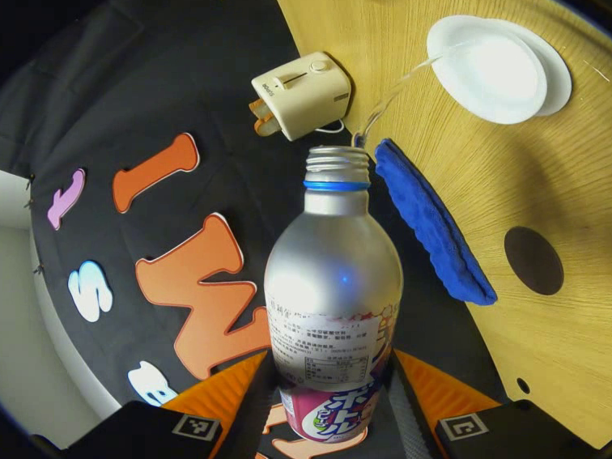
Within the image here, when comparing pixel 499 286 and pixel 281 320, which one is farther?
pixel 499 286

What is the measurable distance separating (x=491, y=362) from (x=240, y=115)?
2.950 ft

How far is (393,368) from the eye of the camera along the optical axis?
0.11 meters

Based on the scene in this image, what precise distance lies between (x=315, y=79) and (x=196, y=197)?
0.41 meters

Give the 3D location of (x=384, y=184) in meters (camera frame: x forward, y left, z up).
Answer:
(0.558, -0.174, 0.119)

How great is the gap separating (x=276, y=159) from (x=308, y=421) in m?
0.59

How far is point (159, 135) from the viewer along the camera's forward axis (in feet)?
1.89

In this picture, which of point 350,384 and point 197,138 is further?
point 197,138

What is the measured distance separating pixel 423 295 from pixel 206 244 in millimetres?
497

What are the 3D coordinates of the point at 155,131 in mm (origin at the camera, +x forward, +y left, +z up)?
(568, 406, 307)

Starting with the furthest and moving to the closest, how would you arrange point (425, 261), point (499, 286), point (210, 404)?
point (425, 261) → point (499, 286) → point (210, 404)

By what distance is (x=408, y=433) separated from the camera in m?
0.07

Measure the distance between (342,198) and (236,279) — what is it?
0.49m

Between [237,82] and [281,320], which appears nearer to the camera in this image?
[281,320]

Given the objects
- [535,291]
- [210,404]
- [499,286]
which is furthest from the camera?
[499,286]

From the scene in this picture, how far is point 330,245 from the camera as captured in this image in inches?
3.59

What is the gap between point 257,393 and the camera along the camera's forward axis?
96 millimetres

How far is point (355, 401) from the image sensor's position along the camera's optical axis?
0.10m

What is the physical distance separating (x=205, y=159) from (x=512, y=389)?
99.8 cm

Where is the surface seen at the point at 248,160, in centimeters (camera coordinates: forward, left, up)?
(60.7, 14.3, 19.3)

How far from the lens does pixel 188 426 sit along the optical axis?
0.185 ft

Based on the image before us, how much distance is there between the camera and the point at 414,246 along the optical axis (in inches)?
20.04

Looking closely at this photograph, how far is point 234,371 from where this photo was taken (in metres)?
0.11
